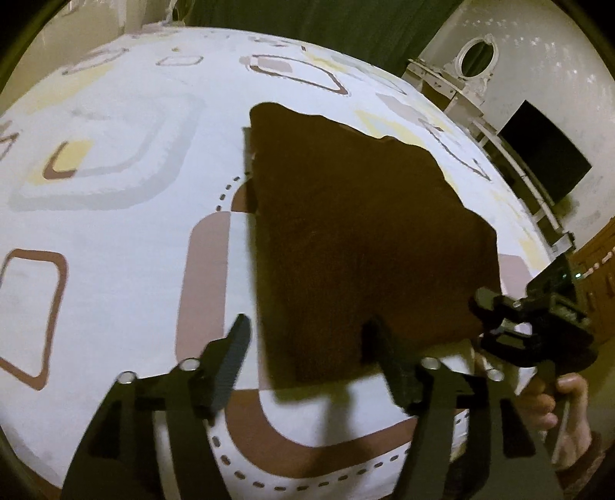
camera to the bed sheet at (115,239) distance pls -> roughly 4.5 inches
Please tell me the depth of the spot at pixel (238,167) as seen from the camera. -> roughly 7.2 inches
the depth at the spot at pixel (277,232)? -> roughly 5.1 inches
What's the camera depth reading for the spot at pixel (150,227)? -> roughly 5.1 inches
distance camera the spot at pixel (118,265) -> roughly 4.2 inches
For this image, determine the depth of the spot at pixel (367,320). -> roughly 4.6 inches
